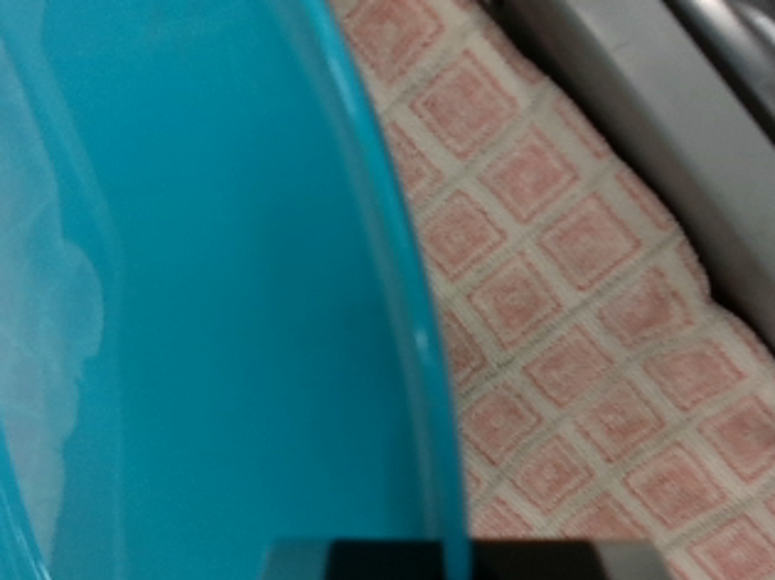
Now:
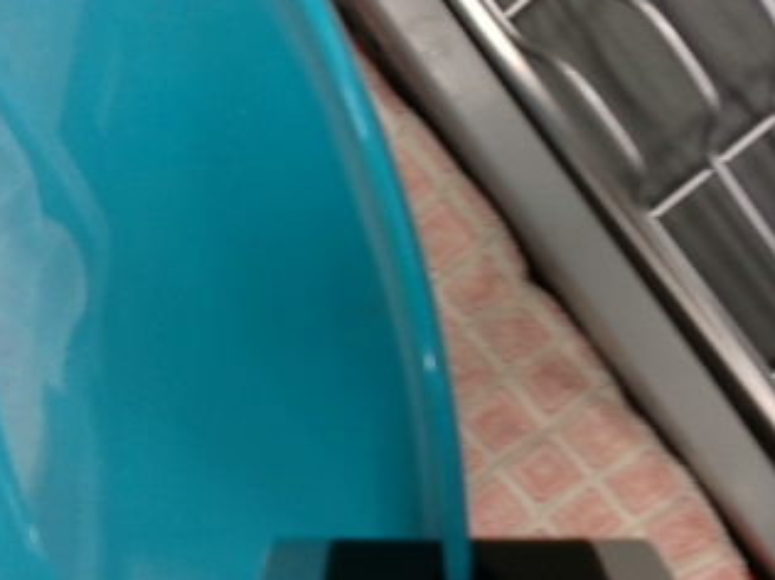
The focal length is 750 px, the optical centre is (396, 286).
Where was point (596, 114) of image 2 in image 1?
out of view
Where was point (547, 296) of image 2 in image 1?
[738, 322]
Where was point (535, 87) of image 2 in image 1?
[731, 28]
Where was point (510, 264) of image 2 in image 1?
[689, 279]
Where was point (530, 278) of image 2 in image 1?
[712, 298]
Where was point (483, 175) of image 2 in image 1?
[652, 158]
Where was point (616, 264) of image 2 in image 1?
out of view
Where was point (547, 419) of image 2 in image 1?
[742, 487]
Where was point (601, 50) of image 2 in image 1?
out of view
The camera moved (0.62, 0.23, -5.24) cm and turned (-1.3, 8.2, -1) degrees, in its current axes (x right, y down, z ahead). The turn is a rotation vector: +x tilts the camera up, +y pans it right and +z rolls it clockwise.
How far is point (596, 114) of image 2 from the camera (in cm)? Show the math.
Same point in image 1: out of view, so can't triangulate
Estimated depth ~ 24.5 cm
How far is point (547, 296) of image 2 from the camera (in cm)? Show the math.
Same point in image 1: (738, 322)
Lens distortion: small
With the camera's turn undone = (738, 322) rotated by (1.3, -8.2, 1) degrees = (615, 308)
Parallax in x = 615 - 547 = 68 px
Pixels from centre = 615 - 396 = 219 px
Depth = (focal length * move right - pixels from centre * move ahead) / parallax = (750 * 0.62 - 219 * (-5.24)) / 68 = (465 - (-1147.56)) / 68 = 1612.56 / 68 = 23.7 cm
